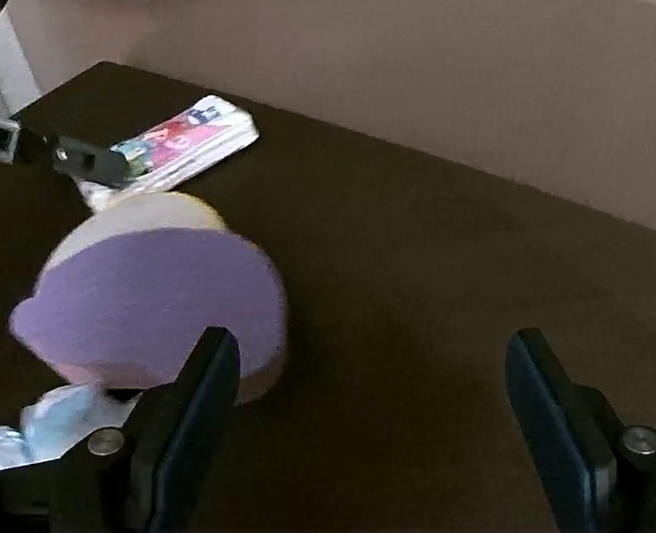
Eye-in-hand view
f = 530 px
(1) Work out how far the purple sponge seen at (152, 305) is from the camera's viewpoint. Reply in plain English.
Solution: It's about 193 mm away.
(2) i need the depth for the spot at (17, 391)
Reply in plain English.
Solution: 218 mm or so.
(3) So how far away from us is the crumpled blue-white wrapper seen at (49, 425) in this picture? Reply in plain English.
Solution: About 171 mm.
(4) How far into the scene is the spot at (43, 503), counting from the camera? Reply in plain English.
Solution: I'd estimate 70 mm.
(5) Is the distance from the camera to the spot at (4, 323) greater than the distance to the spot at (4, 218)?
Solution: no
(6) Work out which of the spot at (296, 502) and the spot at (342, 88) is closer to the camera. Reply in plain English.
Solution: That would be the spot at (296, 502).
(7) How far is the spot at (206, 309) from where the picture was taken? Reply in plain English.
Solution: I'd estimate 191 mm.
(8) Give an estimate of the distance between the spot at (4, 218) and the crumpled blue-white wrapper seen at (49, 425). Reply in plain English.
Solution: Straight line: 205 mm.
